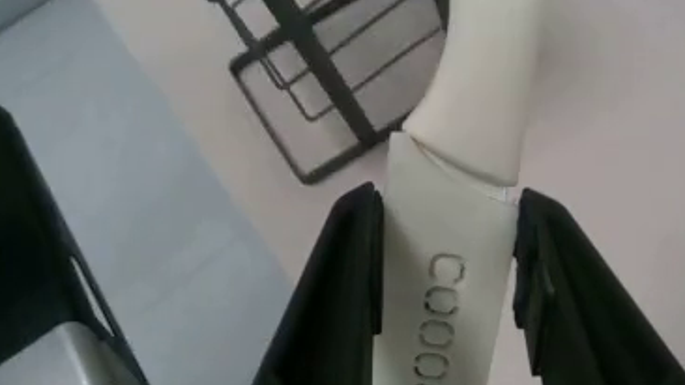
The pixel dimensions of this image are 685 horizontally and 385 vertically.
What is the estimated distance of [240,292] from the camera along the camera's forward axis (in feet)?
4.090

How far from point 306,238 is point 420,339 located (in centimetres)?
26.3

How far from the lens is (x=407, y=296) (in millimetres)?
120

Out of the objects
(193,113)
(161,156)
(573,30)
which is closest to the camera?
(573,30)

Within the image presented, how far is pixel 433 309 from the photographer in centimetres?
12.0

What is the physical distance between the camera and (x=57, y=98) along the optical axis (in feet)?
5.488

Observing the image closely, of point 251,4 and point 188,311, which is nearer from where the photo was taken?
point 251,4

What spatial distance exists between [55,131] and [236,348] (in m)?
0.808

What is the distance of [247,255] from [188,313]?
16.9cm

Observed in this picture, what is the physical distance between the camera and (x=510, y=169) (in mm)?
110

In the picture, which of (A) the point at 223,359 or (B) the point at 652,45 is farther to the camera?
(A) the point at 223,359

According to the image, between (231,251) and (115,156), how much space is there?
17.13 inches

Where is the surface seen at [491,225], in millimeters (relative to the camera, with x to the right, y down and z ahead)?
(28, 6, 114)

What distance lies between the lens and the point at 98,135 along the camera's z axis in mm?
1572

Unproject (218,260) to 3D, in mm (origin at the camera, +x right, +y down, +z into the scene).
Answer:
(-255, 144, 1303)

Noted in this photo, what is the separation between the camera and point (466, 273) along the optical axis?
0.117m

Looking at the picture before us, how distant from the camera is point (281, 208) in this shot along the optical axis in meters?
0.402
